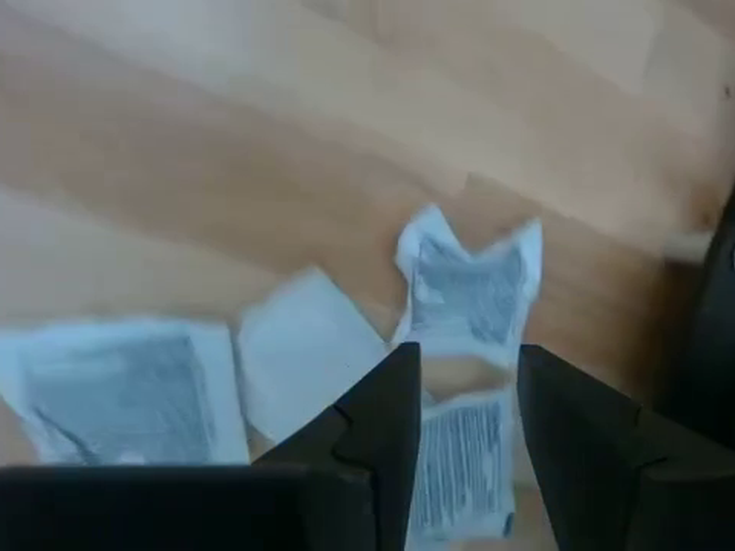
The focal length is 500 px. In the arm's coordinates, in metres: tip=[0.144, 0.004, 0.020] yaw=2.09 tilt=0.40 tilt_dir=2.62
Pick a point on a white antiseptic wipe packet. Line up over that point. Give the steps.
White antiseptic wipe packet: at (472, 297)
Where the gripper would land: (426, 329)
Gap right in the image ≈ 0.013 m
Gap up in the image ≈ 0.007 m
Image right, in the arm's axes = (cos(yaw), sin(yaw)) = (cos(2.09), sin(2.09)) = (-0.496, 0.868)
Image up, in the arm's axes = (-sin(yaw), cos(yaw)) = (-0.868, -0.496)
Move = gap right × image right + gap up × image up = 0.013 × (-0.496, 0.868) + 0.007 × (-0.868, -0.496) = (-0.013, 0.008) m
New position = tip + move = (0.144, 0.004) + (-0.013, 0.008) = (0.131, 0.012) m
Length of the move = √((-0.013)² + 0.008²) = 0.015 m
Already lined up (within 0.02 m)? 0.015 < 0.02, so yes
